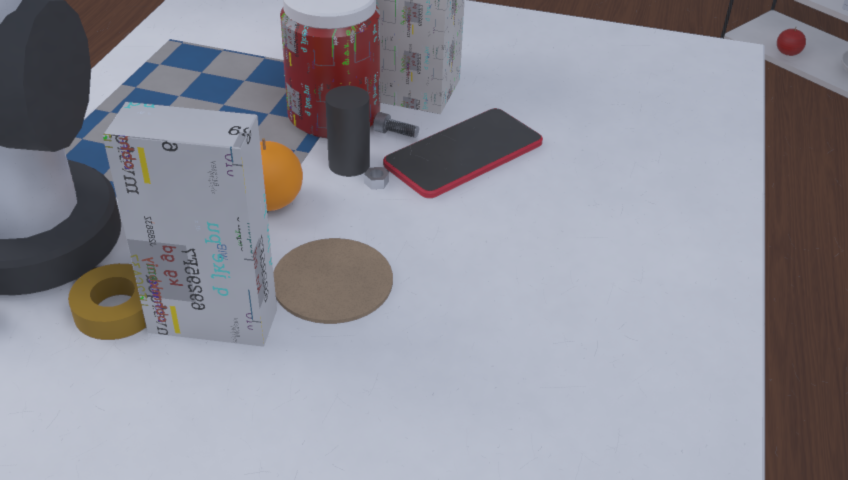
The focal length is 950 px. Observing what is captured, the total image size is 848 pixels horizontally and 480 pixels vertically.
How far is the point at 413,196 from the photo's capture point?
82.9cm

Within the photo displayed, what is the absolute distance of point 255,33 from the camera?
3.422 ft

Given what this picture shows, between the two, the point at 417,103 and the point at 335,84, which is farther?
the point at 417,103

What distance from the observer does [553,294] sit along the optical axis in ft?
2.43

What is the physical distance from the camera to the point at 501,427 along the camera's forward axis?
2.097 ft

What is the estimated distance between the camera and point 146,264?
65.0cm

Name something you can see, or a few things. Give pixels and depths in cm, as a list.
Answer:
- nut (376,178): 83.0 cm
- bolt (393,125): 89.0 cm

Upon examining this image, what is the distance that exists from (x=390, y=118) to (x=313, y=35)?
4.78 inches

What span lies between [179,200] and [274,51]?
1.451 ft

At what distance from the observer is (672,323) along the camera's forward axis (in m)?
0.72

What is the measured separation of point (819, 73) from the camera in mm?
2251

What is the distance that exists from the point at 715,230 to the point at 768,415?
780 millimetres

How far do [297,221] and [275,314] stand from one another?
0.11m

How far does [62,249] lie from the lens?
71.3cm

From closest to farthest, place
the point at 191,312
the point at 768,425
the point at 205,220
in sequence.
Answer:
1. the point at 205,220
2. the point at 191,312
3. the point at 768,425

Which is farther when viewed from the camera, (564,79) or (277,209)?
(564,79)

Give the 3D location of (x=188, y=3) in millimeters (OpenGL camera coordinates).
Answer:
(-271, 272, -1092)

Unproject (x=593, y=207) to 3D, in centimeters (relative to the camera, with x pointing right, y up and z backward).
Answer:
(14.7, 2.8, -82.4)
